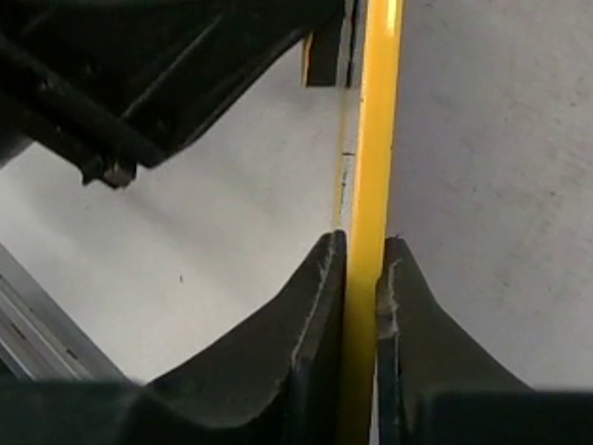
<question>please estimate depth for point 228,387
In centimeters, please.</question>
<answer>approximately 8.2 centimeters</answer>
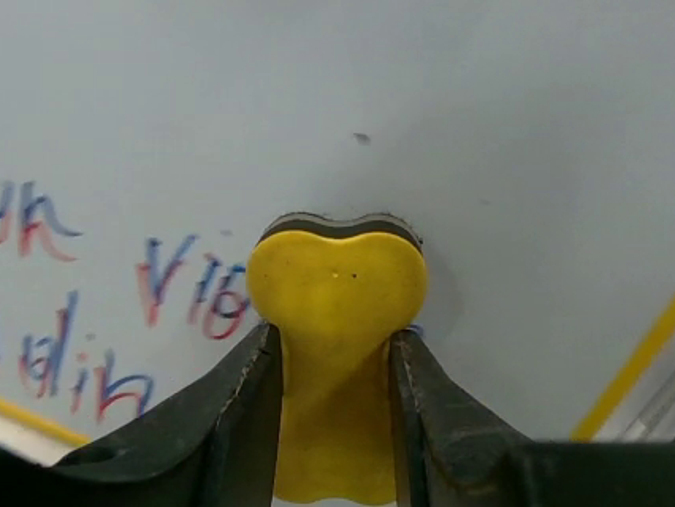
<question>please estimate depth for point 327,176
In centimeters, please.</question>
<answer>approximately 15.9 centimeters</answer>
